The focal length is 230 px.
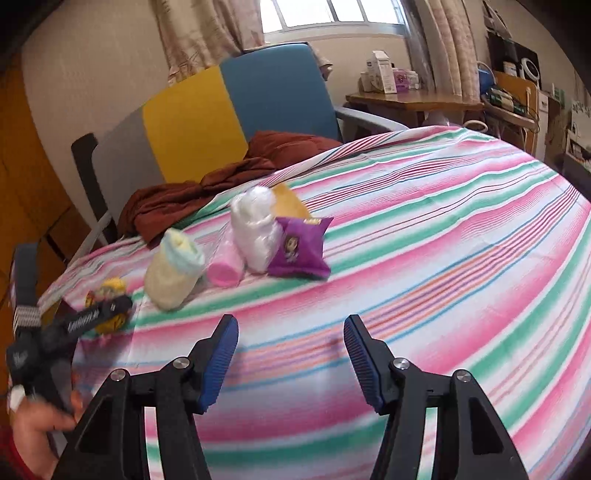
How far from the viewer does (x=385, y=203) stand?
24.3 cm

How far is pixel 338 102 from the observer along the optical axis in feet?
3.308

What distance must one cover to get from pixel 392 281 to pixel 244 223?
13.2 cm

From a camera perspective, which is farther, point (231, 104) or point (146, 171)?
point (146, 171)

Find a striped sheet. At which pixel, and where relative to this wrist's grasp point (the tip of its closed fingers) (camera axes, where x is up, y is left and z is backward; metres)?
(424, 229), offset (0.065, -0.133, -0.067)

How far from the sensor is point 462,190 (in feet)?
0.724

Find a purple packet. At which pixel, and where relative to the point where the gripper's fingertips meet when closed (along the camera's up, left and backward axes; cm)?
[299,247], offset (4.5, -0.7, -5.8)

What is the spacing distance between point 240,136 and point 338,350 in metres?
0.855

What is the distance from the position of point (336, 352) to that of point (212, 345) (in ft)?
0.280

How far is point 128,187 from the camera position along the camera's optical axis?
0.806 metres

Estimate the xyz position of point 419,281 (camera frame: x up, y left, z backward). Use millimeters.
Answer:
(-19, -103, -159)

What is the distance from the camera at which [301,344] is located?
0.498ft

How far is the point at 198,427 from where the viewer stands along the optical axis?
11.6 cm

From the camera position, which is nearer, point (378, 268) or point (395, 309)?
point (395, 309)

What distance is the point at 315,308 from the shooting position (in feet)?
0.564

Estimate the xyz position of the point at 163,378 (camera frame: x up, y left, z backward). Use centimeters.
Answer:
(-4.3, 4.6, -6.4)

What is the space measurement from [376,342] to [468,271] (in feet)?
0.421

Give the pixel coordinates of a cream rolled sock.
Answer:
[173,275]

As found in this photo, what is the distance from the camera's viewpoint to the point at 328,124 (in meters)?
0.788

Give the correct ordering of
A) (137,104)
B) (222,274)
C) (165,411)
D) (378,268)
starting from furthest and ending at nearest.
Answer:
(137,104) > (222,274) > (378,268) > (165,411)

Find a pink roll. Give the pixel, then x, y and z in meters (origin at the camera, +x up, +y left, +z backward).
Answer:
[223,267], at (-0.009, 0.060, -0.199)
